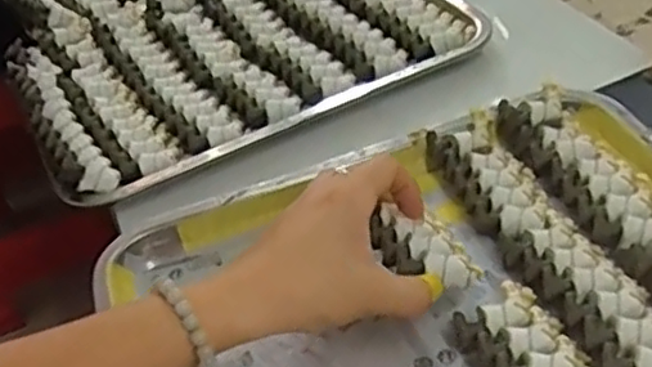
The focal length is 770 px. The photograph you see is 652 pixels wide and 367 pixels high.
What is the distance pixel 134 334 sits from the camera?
345 millimetres

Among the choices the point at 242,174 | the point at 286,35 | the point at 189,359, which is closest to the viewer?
the point at 189,359

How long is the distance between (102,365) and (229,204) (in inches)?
6.80

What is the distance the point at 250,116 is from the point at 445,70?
15.1 centimetres

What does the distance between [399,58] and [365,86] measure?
4.2 centimetres

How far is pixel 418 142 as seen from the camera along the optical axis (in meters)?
0.515

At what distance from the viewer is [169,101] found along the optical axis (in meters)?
0.596

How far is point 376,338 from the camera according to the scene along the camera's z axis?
41.8cm

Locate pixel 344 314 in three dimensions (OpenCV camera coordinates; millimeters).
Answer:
(9, 64, 372)

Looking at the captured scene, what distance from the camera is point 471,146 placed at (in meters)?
0.499

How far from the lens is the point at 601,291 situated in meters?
0.395

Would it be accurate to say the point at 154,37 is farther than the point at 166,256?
Yes

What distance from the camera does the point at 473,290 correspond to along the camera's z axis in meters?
0.431

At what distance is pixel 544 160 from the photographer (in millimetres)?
482

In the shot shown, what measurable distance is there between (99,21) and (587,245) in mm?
485

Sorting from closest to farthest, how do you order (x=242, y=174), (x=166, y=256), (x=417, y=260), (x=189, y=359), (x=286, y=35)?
(x=189, y=359) < (x=417, y=260) < (x=166, y=256) < (x=242, y=174) < (x=286, y=35)

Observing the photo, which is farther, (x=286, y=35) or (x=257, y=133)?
(x=286, y=35)

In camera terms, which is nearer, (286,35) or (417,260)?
(417,260)

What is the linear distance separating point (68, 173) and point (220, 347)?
8.39 inches

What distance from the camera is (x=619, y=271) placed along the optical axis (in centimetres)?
41.0

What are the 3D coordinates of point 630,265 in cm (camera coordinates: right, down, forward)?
(16.2, 4.4, 41.1)

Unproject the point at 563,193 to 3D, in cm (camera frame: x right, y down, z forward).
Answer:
(14.0, 0.6, 45.7)

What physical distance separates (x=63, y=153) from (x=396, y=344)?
26.4cm
